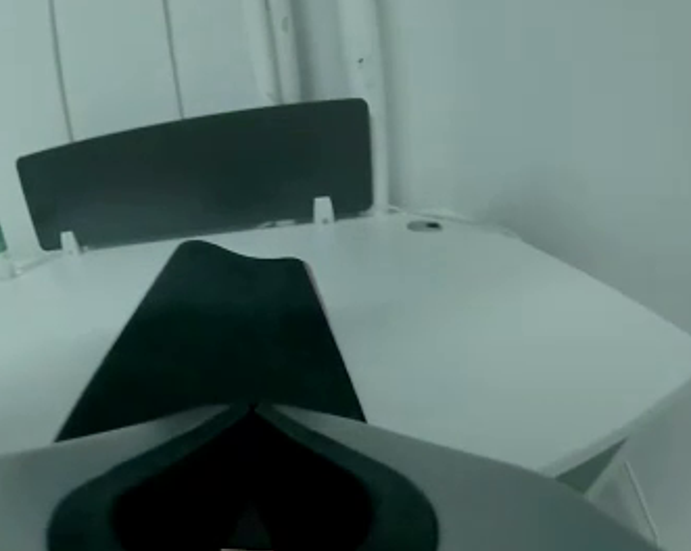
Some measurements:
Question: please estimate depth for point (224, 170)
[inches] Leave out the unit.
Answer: 22.3

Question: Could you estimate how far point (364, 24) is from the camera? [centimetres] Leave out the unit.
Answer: 55.6

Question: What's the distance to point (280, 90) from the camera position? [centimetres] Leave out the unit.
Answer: 57.6

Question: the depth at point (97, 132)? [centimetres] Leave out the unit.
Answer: 54.9

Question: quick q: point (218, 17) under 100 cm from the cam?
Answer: yes

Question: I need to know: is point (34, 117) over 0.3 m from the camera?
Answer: yes

